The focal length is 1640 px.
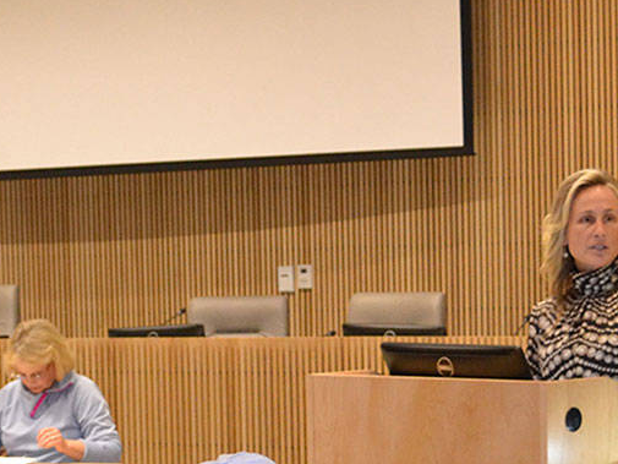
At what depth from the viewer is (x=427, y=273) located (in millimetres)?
8594

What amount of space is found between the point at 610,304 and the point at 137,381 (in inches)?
156

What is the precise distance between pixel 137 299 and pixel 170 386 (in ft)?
6.10

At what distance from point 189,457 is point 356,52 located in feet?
7.36

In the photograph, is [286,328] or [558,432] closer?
[558,432]

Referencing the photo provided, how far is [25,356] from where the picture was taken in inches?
245

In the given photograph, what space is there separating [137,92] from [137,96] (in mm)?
21

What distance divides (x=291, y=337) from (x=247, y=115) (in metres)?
1.34

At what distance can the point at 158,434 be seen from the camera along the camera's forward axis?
7.48 meters

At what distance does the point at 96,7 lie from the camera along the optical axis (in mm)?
8882

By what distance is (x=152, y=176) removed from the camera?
921cm

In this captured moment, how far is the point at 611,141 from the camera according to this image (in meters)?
8.17

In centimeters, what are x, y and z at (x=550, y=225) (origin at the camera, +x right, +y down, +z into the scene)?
(59, -2, 409)

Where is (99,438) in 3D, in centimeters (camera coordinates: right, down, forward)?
(-80, 79, 631)

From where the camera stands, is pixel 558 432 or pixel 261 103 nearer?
pixel 558 432

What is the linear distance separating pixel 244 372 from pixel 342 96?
1745mm

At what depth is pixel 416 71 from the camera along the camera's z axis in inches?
322

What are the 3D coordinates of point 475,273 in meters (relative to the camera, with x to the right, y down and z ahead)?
(0.85, 0.21, 8.50)

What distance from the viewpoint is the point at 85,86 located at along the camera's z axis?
8.92 m

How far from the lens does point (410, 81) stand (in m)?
8.19
